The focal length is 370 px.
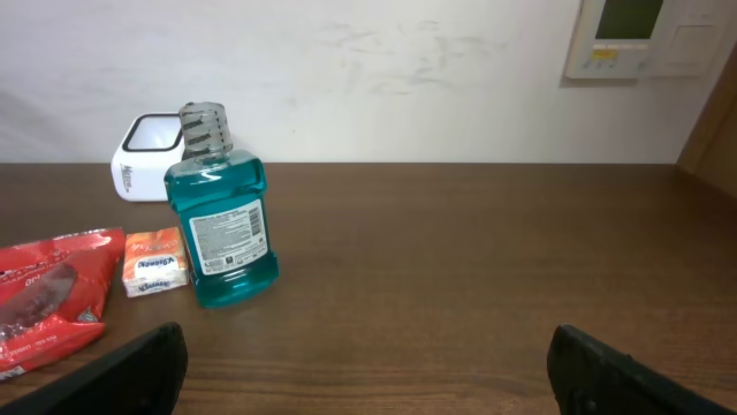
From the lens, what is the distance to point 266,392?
0.876 ft

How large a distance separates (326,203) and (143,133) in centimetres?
28.0

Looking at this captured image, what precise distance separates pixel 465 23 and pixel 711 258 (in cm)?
42.0

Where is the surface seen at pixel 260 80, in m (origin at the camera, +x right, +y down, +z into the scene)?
(-0.157, -0.190, 0.561)

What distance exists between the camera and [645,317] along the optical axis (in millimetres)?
336

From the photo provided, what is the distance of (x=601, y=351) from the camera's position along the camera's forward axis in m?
0.076

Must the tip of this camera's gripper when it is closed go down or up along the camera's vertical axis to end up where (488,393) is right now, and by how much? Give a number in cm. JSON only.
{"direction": "down", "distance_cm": 10.1}

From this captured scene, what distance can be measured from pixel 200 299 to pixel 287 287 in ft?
0.257

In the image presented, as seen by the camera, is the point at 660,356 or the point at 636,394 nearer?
the point at 636,394

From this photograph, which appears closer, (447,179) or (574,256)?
(574,256)

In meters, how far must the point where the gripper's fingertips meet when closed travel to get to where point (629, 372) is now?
0.056

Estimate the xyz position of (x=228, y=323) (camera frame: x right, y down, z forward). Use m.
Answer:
(-0.119, 0.102, 0.324)

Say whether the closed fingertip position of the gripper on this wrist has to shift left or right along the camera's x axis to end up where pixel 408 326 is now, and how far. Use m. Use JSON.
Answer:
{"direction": "right", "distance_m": 0.037}

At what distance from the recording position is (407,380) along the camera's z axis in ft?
0.909

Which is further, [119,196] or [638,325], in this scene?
[119,196]

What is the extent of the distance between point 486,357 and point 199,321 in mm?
244

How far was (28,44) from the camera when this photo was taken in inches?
20.73

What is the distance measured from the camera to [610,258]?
41.4 centimetres

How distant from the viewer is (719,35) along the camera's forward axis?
21.71 inches

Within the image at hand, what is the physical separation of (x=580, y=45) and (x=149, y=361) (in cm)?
65.7

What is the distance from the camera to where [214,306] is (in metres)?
0.325

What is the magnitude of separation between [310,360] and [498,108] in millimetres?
484

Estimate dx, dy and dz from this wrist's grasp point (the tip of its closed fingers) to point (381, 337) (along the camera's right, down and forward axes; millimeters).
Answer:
(14, 75, 218)

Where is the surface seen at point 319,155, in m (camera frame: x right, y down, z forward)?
(-0.076, -0.085, 0.625)

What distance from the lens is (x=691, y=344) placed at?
0.311 m

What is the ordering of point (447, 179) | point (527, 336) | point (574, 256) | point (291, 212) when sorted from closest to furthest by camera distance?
point (527, 336) < point (574, 256) < point (291, 212) < point (447, 179)

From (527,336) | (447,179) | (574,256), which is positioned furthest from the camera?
(447,179)
